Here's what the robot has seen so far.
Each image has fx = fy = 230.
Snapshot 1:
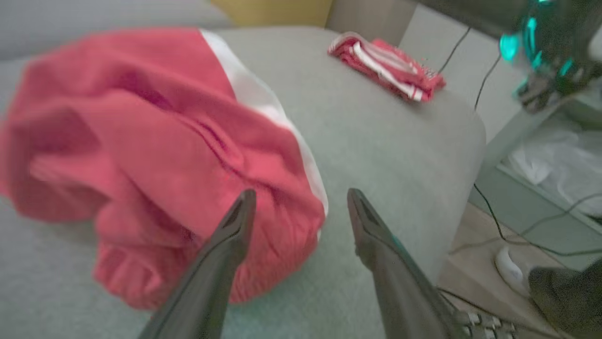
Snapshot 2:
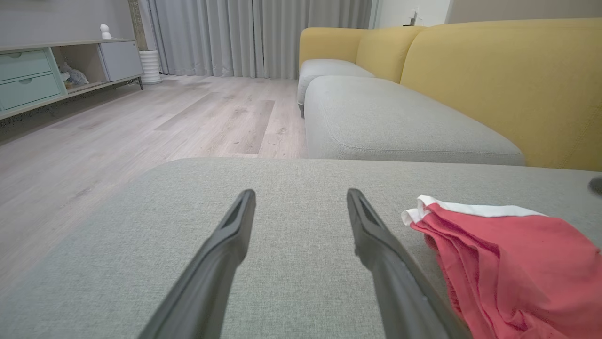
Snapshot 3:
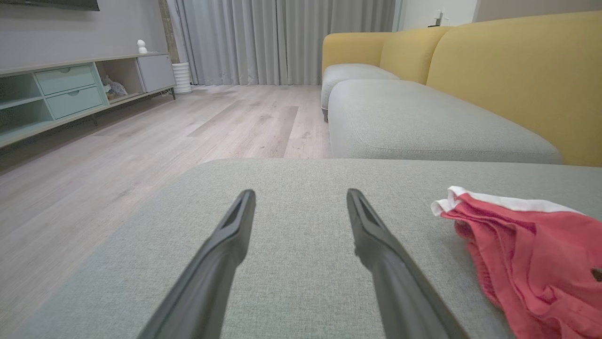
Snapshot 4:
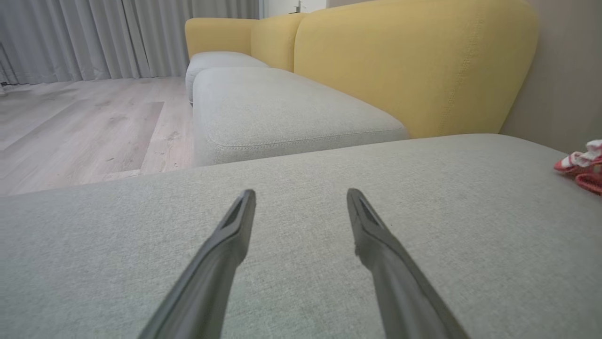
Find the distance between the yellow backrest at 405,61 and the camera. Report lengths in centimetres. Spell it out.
Sixty-eight centimetres.
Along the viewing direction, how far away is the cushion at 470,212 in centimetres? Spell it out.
Twenty-three centimetres.
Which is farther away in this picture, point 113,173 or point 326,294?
Point 113,173.
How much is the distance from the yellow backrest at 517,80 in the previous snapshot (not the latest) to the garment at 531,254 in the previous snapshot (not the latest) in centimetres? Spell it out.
Ninety-four centimetres.
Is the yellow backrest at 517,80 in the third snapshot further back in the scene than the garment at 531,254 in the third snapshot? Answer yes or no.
Yes.
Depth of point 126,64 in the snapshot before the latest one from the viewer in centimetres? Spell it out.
Two hundred five centimetres.
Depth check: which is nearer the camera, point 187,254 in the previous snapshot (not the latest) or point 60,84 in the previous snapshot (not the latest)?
Point 187,254 in the previous snapshot (not the latest).
